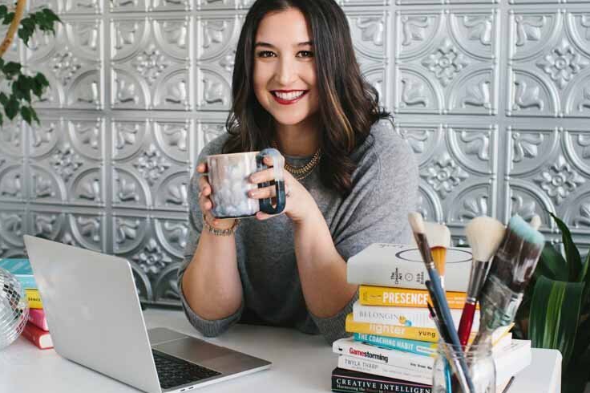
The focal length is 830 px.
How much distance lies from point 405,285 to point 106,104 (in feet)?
7.01

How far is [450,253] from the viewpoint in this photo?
134cm

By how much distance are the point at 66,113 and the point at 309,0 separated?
1698 millimetres

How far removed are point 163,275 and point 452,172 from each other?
115 centimetres

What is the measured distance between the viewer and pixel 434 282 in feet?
3.56

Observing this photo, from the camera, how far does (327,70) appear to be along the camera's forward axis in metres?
1.81

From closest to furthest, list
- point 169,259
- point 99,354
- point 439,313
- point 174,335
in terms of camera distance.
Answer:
1. point 439,313
2. point 99,354
3. point 174,335
4. point 169,259

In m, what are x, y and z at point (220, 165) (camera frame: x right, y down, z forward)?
(-0.12, -0.05, 1.35)

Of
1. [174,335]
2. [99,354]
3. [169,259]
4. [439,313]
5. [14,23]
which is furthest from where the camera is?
[169,259]

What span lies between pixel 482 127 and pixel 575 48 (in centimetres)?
38

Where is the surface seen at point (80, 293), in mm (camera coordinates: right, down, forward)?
(-356, 162, 1382)

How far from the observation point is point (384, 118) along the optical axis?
1935mm

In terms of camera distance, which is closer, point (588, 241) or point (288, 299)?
point (288, 299)

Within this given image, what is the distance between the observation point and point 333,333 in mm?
1595

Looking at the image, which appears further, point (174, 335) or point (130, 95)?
point (130, 95)

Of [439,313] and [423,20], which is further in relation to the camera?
[423,20]

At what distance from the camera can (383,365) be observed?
4.23 feet

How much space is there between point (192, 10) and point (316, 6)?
1.30 meters

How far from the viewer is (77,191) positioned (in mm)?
3258

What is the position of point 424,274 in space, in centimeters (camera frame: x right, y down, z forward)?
(20, 12, 129)

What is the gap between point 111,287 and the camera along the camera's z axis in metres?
1.29

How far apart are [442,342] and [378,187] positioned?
724 millimetres

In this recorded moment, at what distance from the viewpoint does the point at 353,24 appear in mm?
2839
